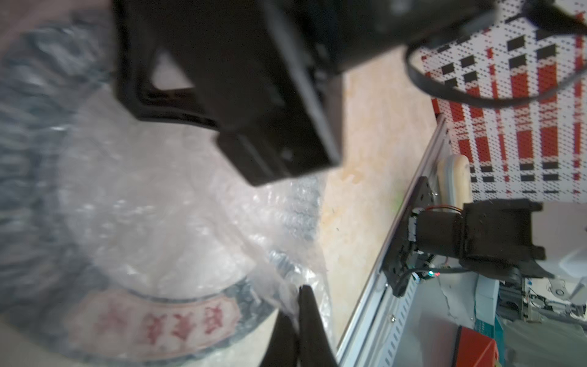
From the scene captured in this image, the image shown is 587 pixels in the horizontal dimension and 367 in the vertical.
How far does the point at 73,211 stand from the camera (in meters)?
0.097

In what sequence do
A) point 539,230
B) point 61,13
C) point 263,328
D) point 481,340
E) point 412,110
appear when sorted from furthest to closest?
point 481,340
point 412,110
point 539,230
point 263,328
point 61,13

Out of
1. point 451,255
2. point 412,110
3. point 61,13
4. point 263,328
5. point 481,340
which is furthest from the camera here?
point 481,340

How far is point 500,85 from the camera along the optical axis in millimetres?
412

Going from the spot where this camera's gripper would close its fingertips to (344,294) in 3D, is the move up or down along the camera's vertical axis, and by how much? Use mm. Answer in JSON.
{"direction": "down", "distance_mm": 69}

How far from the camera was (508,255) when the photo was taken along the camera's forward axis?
225 mm

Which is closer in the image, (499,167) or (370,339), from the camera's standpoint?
(370,339)

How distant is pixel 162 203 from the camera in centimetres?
12.1

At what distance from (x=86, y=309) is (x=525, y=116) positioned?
2.204 feet

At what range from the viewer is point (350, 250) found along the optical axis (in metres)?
0.244

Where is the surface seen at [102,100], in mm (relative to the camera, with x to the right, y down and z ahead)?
(-99, -39, 105)

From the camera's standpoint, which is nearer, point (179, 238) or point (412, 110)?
point (179, 238)

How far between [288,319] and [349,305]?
19.9cm

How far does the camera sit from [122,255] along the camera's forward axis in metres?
0.110

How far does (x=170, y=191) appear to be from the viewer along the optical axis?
12.4cm

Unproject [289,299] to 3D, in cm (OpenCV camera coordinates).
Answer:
(-0.3, 4.5, 8.4)

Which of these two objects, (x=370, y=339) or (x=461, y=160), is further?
(x=461, y=160)

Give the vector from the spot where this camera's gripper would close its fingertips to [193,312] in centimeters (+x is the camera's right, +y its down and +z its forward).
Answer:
(-6.5, 2.7, 3.6)

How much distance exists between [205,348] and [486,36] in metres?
0.601

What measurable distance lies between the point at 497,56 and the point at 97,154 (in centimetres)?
60.2

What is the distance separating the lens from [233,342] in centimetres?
14.6

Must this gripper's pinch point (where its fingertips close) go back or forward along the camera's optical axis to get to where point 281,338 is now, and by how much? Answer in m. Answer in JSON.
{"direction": "back", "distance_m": 0.030}

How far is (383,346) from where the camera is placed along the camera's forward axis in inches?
11.01

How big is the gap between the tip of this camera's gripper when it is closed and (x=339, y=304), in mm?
161

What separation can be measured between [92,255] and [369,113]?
0.974ft

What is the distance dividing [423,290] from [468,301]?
34.9cm

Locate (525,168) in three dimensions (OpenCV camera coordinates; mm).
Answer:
(517, -26, 463)
